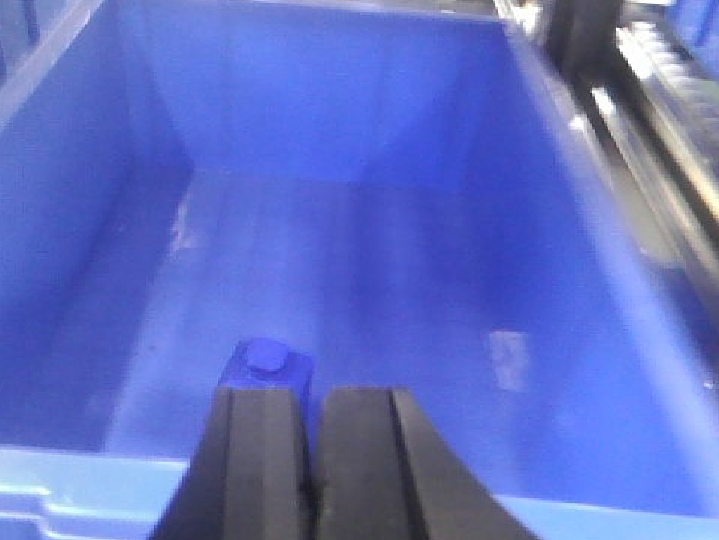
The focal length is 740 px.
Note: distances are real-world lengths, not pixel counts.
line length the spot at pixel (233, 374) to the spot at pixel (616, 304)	20 centimeters.
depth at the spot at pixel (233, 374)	42 centimeters.
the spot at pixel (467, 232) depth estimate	65 centimeters.
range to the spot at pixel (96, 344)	50 centimeters.
